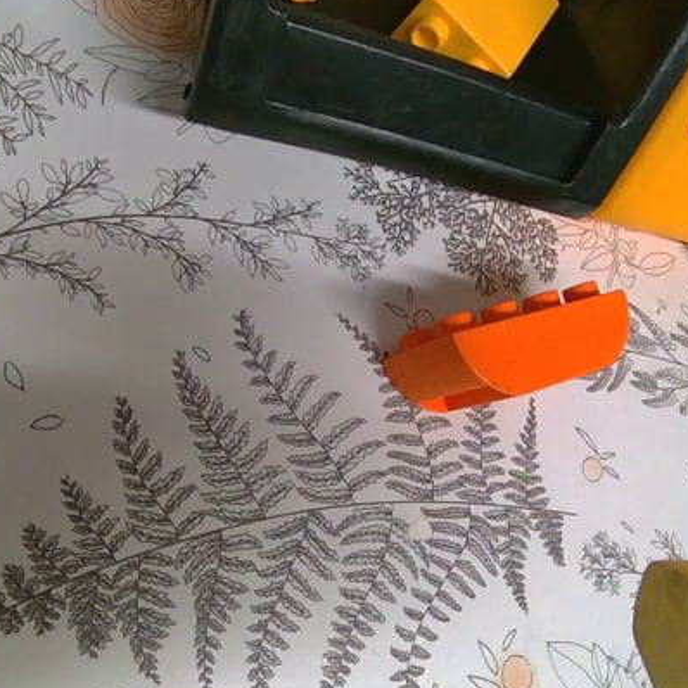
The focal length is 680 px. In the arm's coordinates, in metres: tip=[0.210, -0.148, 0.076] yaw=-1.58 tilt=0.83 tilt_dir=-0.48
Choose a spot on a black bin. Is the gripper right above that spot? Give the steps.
Black bin: pixel (420, 99)
Where the gripper would land: (171, 574)
Offset right in the image ≈ 0.044 m
Offset up in the image ≈ 0.106 m
Image right, in the arm's axes = (cos(yaw), sin(yaw)) = (cos(-1.58), sin(-1.58)) = (-0.009, -1.000)
Image up, in the arm's axes = (-sin(yaw), cos(yaw)) = (1.000, -0.009)
Move = offset right × image right + offset up × image up = 0.044 × (-0.009, -1.000) + 0.106 × (1.000, -0.009) = (0.106, -0.045) m
Goal = tip + move = (0.210, -0.148) + (0.106, -0.045) = (0.316, -0.193) m
Length of the move = √(0.106² + (-0.045)²) = 0.115 m
Lined up (within 0.02 m)? 0.115 ≥ 0.02, so no
